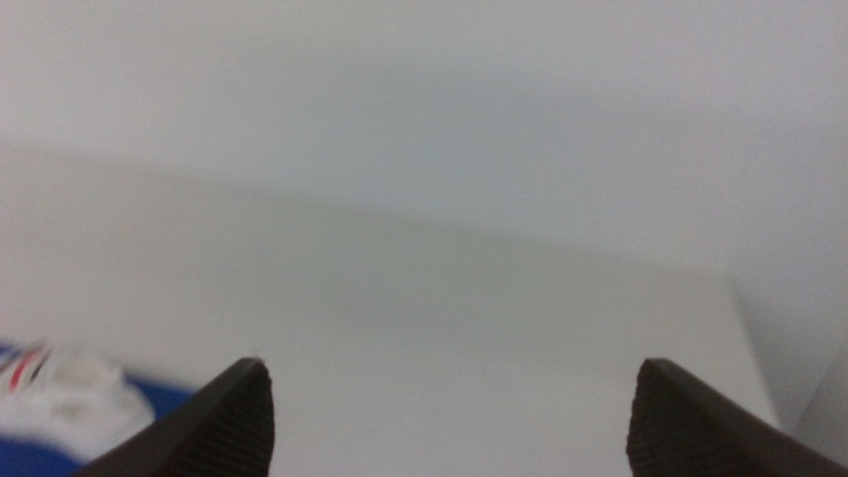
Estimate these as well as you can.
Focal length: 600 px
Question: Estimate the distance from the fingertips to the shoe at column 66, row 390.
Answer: 35.1 cm

